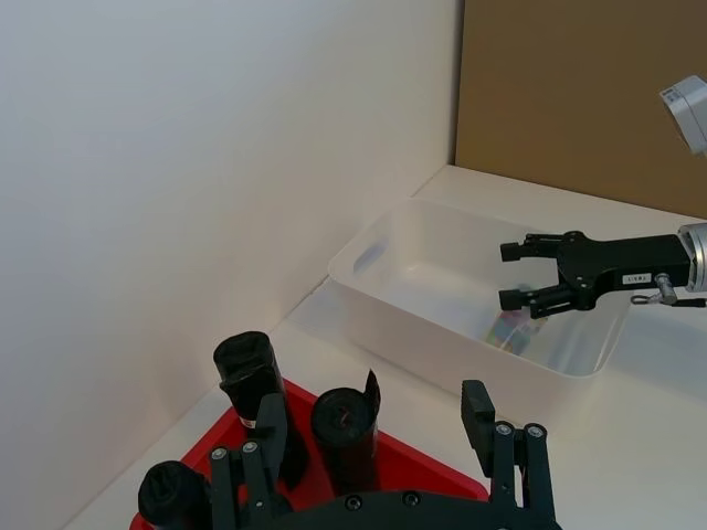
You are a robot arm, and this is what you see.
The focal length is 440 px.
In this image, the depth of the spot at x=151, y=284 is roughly 42.3 centimetres.
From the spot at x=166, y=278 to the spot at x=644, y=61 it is 72.6 centimetres.
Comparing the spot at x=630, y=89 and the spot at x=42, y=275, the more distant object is the spot at x=630, y=89.
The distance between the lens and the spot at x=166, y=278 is 43.5 centimetres.
